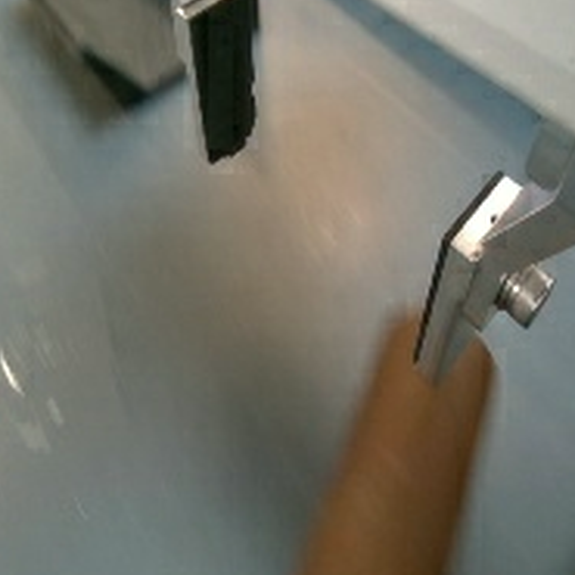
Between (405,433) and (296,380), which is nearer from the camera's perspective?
(405,433)

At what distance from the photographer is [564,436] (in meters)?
0.173

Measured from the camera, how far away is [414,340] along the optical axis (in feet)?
0.487

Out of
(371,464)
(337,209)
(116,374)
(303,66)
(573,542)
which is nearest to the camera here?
(371,464)

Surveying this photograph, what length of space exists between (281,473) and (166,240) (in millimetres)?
98

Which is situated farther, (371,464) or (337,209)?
(337,209)

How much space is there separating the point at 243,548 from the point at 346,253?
104mm

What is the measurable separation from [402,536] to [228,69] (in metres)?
0.113

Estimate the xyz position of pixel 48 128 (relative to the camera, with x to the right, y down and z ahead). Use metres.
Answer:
(-0.125, -0.062, 0.259)

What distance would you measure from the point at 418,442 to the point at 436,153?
0.474 ft

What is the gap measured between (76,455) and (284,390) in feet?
0.256

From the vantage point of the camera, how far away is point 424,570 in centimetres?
11.9

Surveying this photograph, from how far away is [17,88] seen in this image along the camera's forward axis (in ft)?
0.903

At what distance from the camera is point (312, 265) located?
21.3 centimetres

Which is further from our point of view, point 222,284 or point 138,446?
point 222,284

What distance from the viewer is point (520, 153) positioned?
0.242 m

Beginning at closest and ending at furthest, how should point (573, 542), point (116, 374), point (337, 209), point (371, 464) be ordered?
point (371, 464) → point (573, 542) → point (116, 374) → point (337, 209)

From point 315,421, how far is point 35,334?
0.118m

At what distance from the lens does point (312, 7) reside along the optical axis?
1.004 ft

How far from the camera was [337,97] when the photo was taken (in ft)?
0.869

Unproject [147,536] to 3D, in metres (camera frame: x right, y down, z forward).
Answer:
(-0.047, 0.063, 0.161)

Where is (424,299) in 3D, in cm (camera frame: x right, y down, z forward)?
(5.7, 0.4, 20.2)

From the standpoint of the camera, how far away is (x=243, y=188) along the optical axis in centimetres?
23.5
